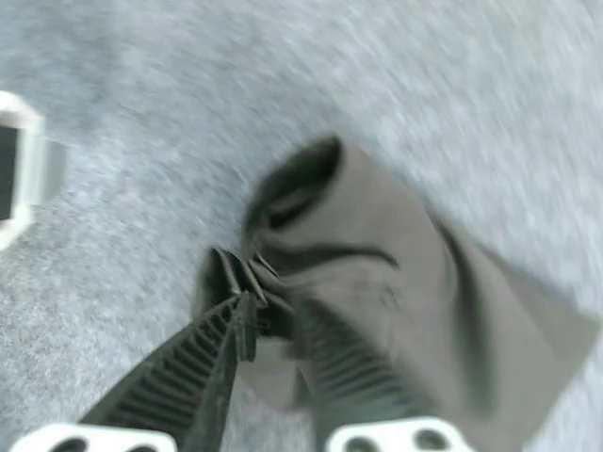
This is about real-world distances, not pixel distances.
Input: Please estimate how far point (585,101) lies from point (52,338). Answer in a sentence.
Output: The distance from point (585,101) to point (52,338) is 33.1 cm.
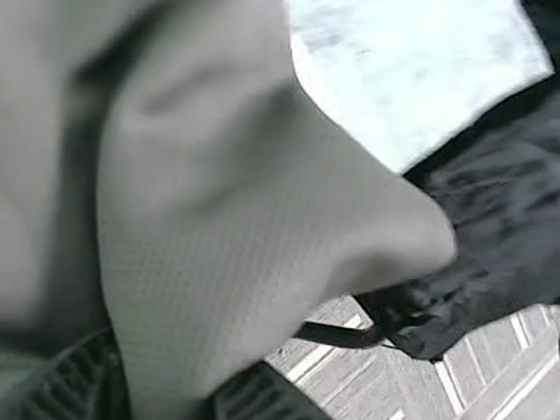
Input: Please estimate how far point (51,391) lies from point (452,383). Answer in a sentence.
Output: The distance from point (51,391) to point (452,383) is 120.8 cm.
